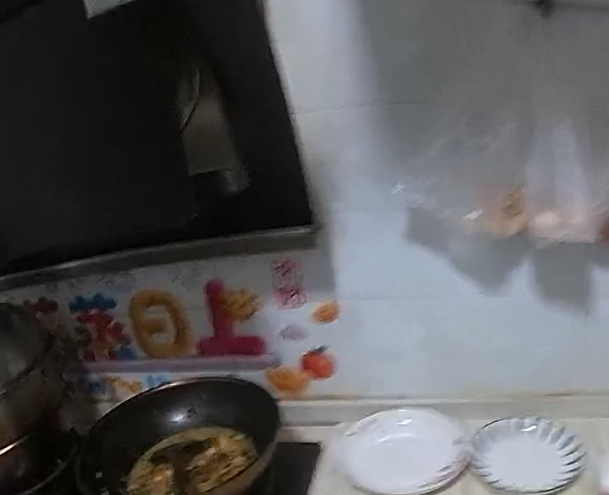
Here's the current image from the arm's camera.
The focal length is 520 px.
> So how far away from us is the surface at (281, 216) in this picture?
Approx. 710 mm.
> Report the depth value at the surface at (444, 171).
Approx. 654 mm.
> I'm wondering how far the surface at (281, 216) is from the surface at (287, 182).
Approx. 56 mm.
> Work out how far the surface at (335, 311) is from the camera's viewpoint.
Approx. 835 mm.
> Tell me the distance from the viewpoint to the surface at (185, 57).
Approx. 587 mm.
